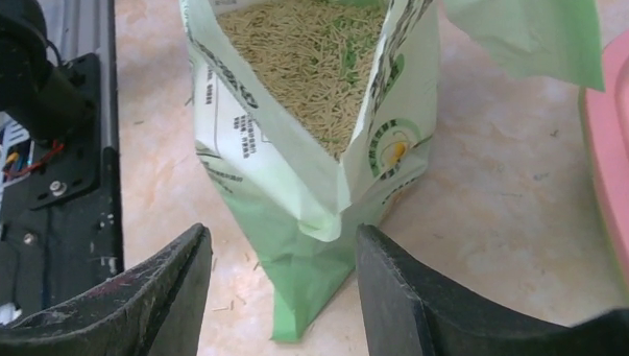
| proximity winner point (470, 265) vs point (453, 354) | point (453, 354) |
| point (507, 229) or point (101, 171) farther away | point (101, 171) |
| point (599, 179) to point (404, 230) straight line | 12.9 cm |
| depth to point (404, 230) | 31.3 cm |
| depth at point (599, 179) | 21.1 cm |
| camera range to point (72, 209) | 39.4 cm |
